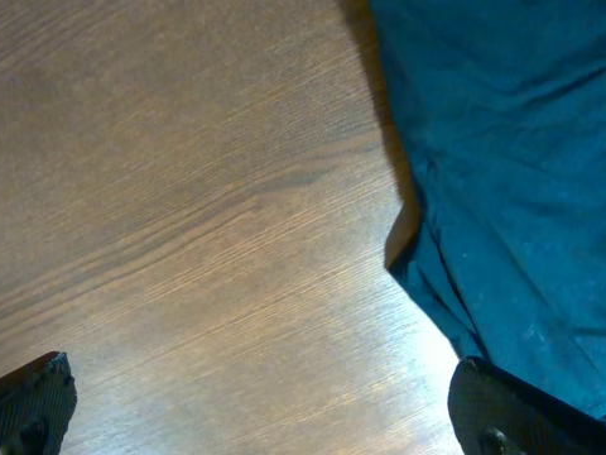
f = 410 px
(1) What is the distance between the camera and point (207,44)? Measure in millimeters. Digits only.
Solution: 290
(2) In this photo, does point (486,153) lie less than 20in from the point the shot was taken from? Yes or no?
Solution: yes
